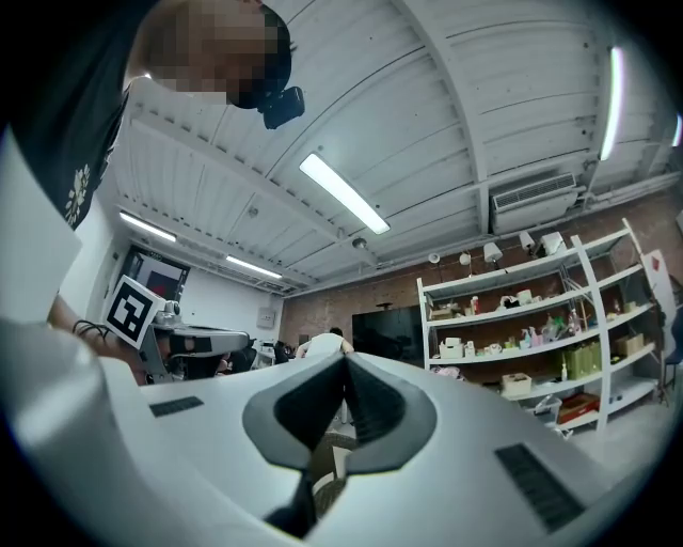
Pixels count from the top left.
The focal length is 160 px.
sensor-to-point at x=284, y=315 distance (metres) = 4.83
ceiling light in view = Y
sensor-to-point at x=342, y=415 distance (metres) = 1.87
